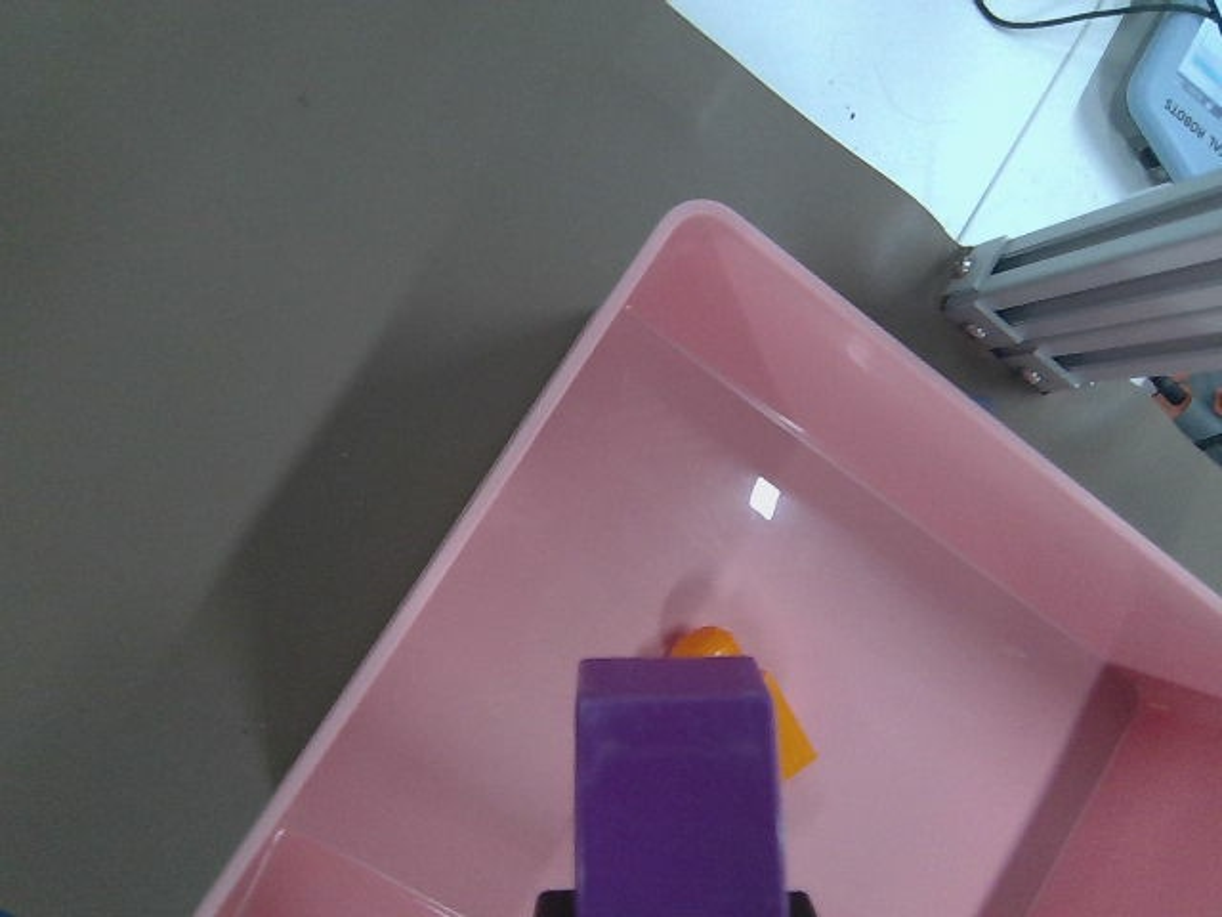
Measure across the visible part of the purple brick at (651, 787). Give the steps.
Physical size: about 3.0 cm
Endpoints: (577, 787), (776, 787)
Size in pixels = 776 - 577 = 199 px
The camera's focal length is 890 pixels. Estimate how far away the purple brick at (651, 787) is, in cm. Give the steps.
Distance from the camera = focal length * physical size / size in pixels = 890 * 3.0 / 199 = 13.4 cm
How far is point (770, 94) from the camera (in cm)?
35.7
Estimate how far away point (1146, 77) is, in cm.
49.3
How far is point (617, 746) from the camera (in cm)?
13.7
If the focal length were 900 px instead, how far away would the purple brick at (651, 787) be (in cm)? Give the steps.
Distance from the camera = focal length * physical size / size in pixels = 900 * 3.0 / 199 = 13.6 cm
